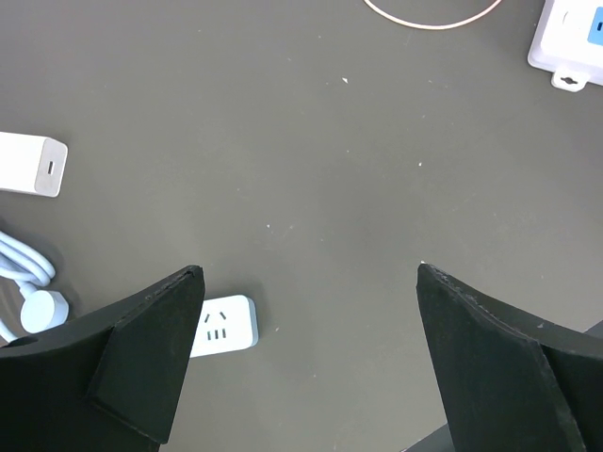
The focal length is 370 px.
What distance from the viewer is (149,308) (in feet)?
0.330

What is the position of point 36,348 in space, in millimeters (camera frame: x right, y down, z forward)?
(-50, 23, 67)

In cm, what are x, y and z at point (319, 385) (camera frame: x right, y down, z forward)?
(1.2, 13.8, 31.8)

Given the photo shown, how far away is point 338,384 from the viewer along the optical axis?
316 mm

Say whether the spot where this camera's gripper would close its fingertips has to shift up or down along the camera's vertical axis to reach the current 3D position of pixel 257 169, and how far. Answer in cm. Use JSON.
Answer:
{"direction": "up", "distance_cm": 7.2}

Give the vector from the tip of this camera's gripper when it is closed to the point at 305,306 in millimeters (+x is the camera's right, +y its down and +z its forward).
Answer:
(-2, 52, 177)

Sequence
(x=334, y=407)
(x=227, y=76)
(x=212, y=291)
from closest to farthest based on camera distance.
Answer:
(x=334, y=407), (x=212, y=291), (x=227, y=76)

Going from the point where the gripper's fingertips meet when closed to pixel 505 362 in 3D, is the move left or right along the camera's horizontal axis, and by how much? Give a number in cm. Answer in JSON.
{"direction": "right", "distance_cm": 4.3}

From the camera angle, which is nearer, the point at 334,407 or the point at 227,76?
the point at 334,407

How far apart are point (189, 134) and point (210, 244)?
0.110 meters

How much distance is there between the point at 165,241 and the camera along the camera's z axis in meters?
0.346

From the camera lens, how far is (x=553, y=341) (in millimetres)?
72

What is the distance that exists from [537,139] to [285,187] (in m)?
0.229

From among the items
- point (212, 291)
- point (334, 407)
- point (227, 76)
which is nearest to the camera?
point (334, 407)

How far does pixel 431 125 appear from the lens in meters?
0.334

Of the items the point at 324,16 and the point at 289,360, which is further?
the point at 324,16

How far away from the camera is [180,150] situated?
356 mm

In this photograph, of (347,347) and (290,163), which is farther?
(290,163)

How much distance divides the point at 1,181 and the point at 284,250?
269 mm

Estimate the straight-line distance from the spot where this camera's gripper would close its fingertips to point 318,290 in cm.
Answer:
18.2

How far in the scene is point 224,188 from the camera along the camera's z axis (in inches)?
13.64

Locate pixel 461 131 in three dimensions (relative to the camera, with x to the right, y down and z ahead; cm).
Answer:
(14.0, -8.6, 33.1)

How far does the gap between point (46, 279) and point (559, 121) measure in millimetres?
484

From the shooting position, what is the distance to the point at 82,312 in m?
0.346

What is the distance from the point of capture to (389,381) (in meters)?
0.313

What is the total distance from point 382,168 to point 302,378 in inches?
7.85

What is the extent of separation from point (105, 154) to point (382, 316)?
0.308 metres
